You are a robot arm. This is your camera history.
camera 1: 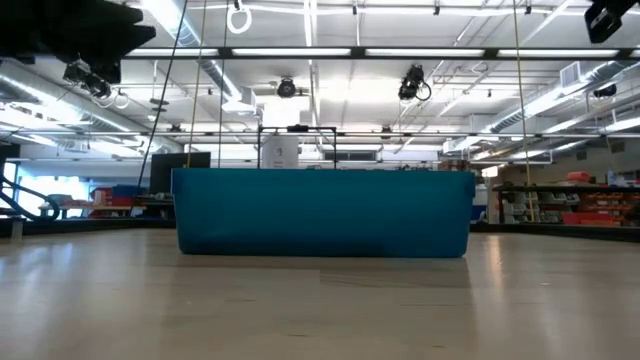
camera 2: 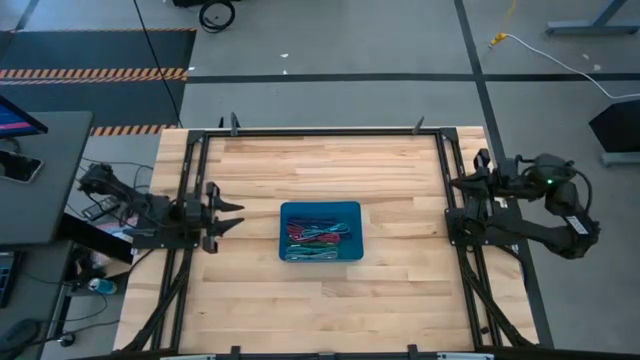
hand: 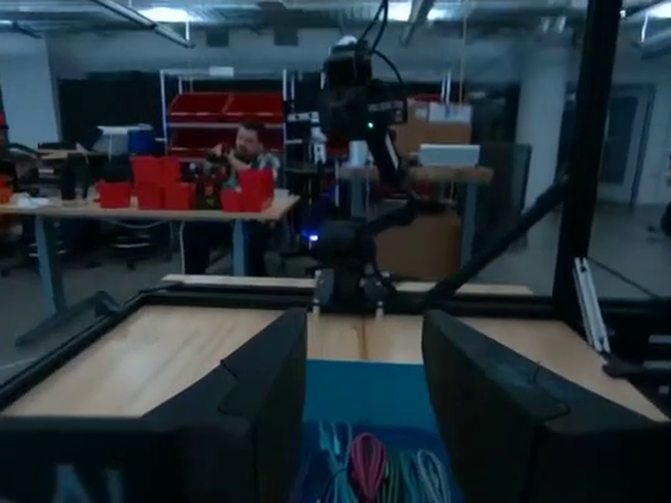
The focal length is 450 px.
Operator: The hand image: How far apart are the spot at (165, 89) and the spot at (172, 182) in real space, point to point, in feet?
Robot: Roughly 10.0ft in a straight line.
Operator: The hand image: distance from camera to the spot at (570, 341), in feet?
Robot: Its depth is about 2.3ft.
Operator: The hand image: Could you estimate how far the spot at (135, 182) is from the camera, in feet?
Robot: Maybe 8.0ft.
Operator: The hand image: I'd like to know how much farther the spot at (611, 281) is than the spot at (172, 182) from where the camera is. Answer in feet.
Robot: 3.8ft farther.
